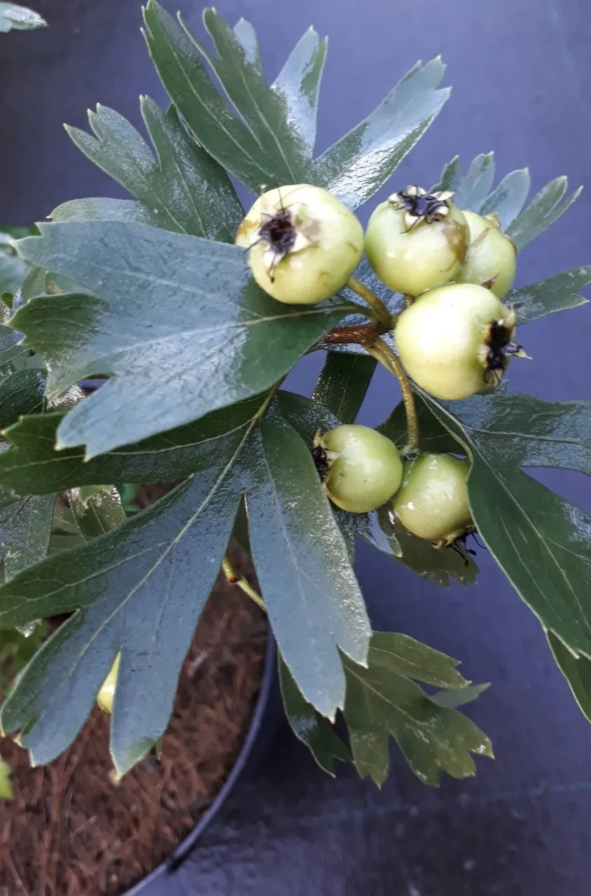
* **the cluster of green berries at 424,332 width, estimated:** 1.1 in
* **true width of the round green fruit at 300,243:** 0.5 in
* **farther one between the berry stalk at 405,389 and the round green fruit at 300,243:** the berry stalk
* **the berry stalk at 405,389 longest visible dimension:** 0.6 in
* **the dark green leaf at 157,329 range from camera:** 4.5 in
